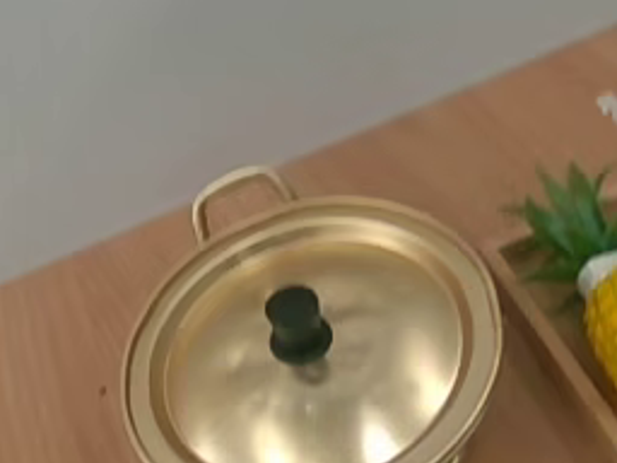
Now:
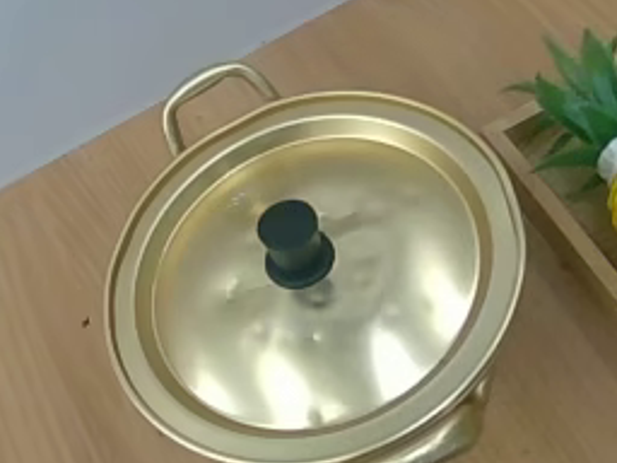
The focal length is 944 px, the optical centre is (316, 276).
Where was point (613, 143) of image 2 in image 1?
[590, 262]
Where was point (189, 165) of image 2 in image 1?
[212, 251]
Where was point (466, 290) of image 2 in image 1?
[447, 377]
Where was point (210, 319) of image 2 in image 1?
[216, 387]
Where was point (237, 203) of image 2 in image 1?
[251, 289]
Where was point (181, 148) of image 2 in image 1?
[207, 237]
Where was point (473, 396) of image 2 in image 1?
out of view
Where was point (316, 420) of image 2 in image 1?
out of view
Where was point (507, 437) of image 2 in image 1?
out of view
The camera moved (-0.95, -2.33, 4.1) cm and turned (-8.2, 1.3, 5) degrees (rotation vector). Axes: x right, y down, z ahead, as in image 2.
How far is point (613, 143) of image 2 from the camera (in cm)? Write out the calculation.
In image 1: (590, 262)
Lens distortion: small
Corrected for the turn = (590, 262) rotated by (8.2, -1.3, -5) degrees = (562, 103)
Disparity in x = 562 - 613 = -51 px
Pixels from centre = 562 - 316 = 246 px
Depth = (focal length * move right - pixels from centre * move ahead) / disparity = (944 * (-0.95) - 246 * 4.1) / (-51) = (-896.8 - 1008.6) / (-51) = -1905.4 / (-51) = 37.4 cm
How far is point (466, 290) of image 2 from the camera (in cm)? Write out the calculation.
In image 1: (447, 377)
Lens distortion: small
Corrected for the turn = (447, 377) rotated by (8.2, -1.3, -5) degrees = (427, 231)
Disparity in y = 231 - 290 = -59 px
Pixels from centre = 231 - 276 = -45 px
Depth = (focal length * move down - pixels from centre * move ahead) / disparity = (944 * (-2.33) - (-45) * 4.1) / (-59) = (-2199.52 - (-184.5)) / (-59) = -2015.02 / (-59) = 34.2 cm
